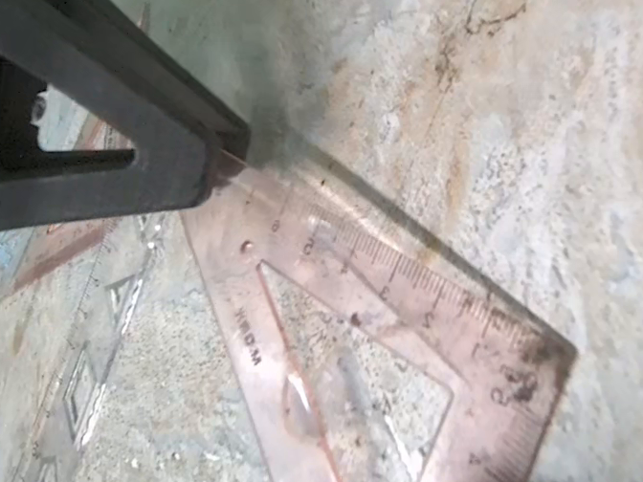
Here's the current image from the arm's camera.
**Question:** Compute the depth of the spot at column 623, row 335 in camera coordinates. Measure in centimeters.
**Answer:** 9 cm.

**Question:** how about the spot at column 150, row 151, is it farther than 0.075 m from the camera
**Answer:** Yes.

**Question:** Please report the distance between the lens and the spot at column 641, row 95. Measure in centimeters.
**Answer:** 9 cm.

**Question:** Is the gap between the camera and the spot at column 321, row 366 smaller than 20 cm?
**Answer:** Yes.

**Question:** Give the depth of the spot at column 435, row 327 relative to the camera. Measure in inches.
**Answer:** 4 in.

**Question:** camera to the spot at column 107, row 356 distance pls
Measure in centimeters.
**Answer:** 19 cm.

